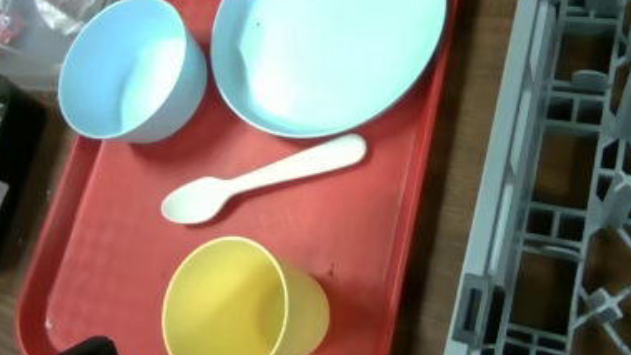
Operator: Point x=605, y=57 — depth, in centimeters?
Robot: 31.6 cm
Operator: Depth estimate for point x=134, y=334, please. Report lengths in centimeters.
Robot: 41.0 cm
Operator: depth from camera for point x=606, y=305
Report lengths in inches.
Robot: 10.3 in
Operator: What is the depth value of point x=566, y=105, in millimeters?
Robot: 315 mm
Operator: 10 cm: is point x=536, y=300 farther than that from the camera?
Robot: yes
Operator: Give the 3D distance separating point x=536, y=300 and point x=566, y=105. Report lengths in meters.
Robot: 0.119 m
